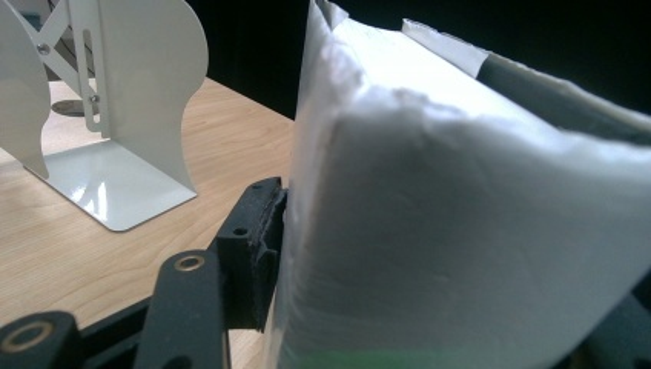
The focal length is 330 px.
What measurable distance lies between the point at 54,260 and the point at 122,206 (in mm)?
68

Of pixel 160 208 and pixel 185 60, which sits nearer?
pixel 185 60

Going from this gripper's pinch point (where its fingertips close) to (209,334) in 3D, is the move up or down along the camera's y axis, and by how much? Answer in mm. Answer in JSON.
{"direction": "down", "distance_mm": 18}

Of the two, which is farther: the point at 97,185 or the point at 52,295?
the point at 97,185

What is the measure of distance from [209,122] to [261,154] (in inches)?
4.00

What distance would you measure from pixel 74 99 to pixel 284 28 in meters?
1.00

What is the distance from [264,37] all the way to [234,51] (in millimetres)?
225

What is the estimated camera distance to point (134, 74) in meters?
0.31

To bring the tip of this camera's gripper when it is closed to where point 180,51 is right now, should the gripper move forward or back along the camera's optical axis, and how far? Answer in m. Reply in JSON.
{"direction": "forward", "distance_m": 0.164}

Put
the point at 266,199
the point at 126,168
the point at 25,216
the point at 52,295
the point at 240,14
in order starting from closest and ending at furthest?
the point at 266,199 < the point at 52,295 < the point at 25,216 < the point at 126,168 < the point at 240,14

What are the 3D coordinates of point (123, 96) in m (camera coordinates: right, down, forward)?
(-0.202, -0.088, 0.332)

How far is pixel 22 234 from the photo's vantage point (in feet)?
0.79

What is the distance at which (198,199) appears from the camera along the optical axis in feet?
1.08

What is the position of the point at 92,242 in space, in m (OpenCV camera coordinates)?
(-0.178, 0.045, 0.253)

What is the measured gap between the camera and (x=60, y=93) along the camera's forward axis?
0.43m

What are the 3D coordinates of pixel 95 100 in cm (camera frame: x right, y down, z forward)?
(-23.5, -8.6, 33.9)

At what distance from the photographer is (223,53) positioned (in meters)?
1.54

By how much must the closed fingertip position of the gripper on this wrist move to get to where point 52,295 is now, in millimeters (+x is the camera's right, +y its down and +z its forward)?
(-185, 65, 99)

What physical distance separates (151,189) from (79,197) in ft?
0.19

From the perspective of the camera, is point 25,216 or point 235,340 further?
point 25,216

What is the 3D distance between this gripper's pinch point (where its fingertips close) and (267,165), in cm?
32.4

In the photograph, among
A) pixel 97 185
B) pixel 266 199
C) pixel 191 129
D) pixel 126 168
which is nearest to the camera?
pixel 266 199

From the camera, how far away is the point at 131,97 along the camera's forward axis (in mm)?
328

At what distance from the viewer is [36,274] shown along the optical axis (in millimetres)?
220

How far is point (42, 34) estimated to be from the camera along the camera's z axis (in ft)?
0.93

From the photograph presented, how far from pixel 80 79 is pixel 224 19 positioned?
130.1 centimetres

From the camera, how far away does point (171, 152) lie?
1.079ft
